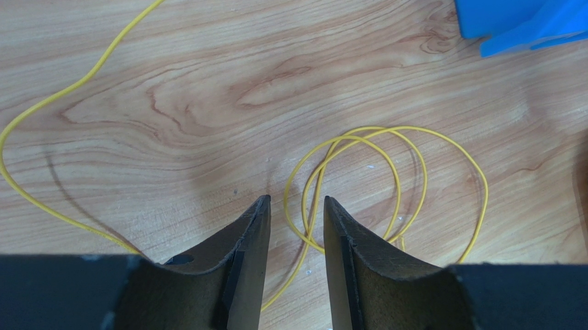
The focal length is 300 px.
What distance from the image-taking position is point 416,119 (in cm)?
19.6

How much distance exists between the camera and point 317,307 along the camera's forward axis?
18.0 centimetres

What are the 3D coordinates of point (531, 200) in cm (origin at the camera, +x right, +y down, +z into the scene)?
(17.9, 2.5, 22.7)

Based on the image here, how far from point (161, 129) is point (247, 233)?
0.091 metres

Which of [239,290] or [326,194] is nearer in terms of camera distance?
[239,290]

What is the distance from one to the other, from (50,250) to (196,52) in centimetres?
12.1

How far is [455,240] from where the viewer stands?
0.208 metres

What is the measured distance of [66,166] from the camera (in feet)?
0.467

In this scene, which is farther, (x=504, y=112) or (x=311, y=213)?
(x=504, y=112)

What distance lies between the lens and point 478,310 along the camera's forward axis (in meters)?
0.030

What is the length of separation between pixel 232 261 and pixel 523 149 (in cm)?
24.3

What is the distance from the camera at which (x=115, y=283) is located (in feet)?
0.102

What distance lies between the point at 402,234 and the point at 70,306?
19.2 centimetres

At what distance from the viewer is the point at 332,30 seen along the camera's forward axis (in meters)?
0.179

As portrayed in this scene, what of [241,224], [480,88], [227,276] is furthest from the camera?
[480,88]

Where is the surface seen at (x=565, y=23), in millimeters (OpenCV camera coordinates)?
(133, -72, 148)

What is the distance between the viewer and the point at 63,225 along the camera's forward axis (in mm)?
142

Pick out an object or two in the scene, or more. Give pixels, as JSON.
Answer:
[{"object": "yellow cable", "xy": [398, 182]}]
